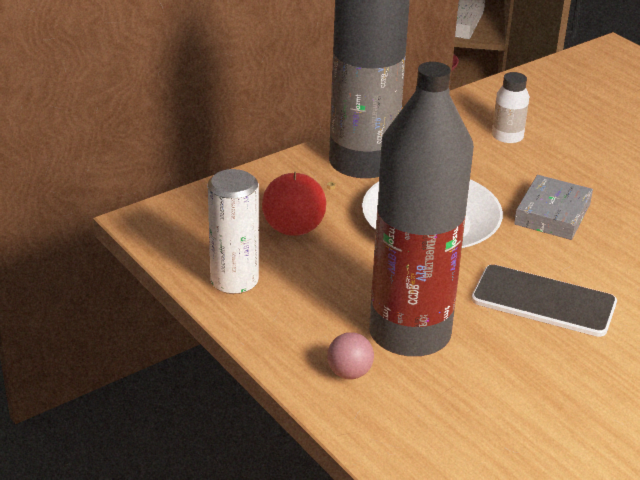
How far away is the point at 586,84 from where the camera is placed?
1777 mm

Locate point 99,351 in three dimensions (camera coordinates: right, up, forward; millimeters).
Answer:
(-372, -188, 2099)

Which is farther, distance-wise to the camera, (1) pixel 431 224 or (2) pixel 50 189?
(2) pixel 50 189

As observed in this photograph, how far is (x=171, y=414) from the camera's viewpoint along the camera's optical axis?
2094 millimetres

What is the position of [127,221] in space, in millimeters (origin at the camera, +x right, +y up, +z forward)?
(-228, 22, 1470)

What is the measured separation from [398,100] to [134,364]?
33.96 inches

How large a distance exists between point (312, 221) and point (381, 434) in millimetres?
318

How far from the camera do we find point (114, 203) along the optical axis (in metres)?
1.958

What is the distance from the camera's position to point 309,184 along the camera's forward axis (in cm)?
142.6

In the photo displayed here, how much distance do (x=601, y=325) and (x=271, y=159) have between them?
1.604ft

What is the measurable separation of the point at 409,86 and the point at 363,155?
727 millimetres

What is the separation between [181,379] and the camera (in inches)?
85.25

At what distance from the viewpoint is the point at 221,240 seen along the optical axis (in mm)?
1320

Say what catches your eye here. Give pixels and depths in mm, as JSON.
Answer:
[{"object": "bottle", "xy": [420, 219], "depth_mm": 1187}, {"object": "phone", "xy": [545, 300], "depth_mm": 1357}]

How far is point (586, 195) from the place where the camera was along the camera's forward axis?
1500 mm

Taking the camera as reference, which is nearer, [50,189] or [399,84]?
[399,84]

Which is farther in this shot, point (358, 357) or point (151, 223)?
point (151, 223)

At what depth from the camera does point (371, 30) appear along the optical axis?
1.441 metres
